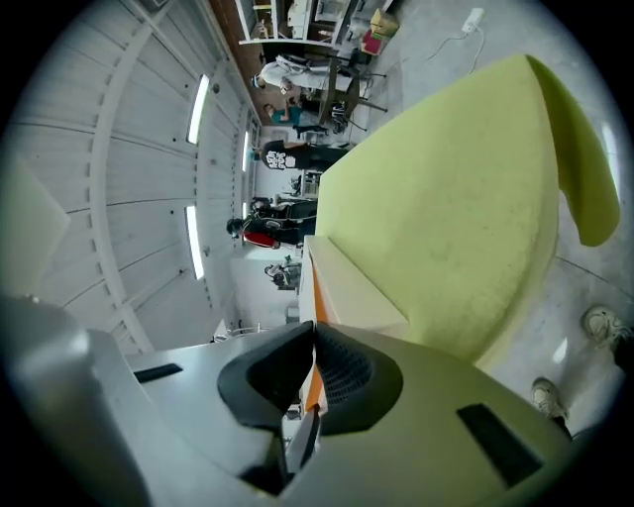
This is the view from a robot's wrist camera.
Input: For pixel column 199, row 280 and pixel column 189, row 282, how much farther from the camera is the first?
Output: Approx. 0.36 meters.
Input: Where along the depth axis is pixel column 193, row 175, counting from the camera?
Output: Approx. 2.21 meters.
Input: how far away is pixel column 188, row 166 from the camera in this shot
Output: Approx. 2.01 meters.
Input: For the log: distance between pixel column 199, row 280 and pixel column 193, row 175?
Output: Approx. 2.17 meters.
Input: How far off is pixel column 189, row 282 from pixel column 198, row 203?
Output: Approx. 1.62 meters.
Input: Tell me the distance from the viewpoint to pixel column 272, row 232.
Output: Approx. 1.54 meters.
